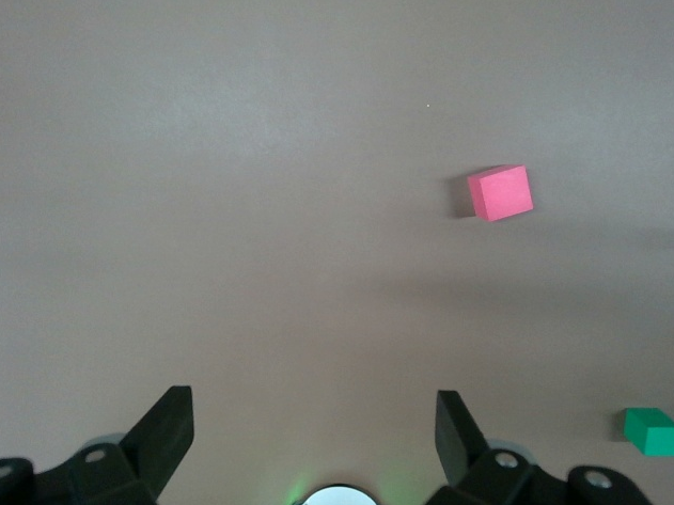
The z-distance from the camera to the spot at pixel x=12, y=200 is 63.3 centimeters.
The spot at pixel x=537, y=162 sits 58.1 centimeters from the camera.
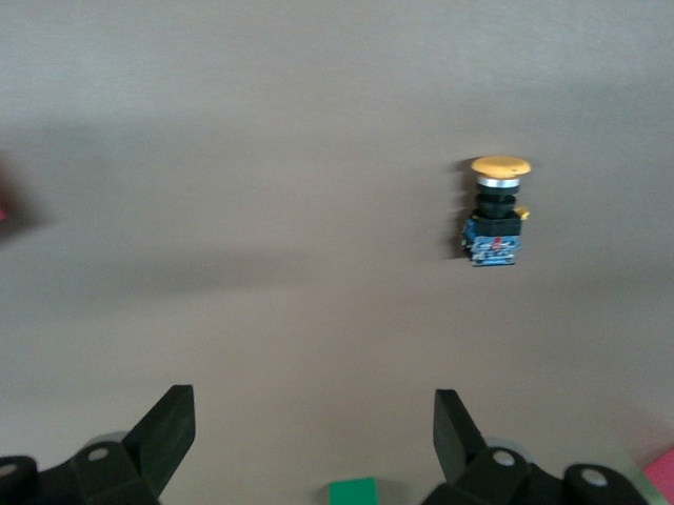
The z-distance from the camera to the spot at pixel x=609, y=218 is 32.6 centimeters.
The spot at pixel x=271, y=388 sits 38.2 centimeters from the camera.
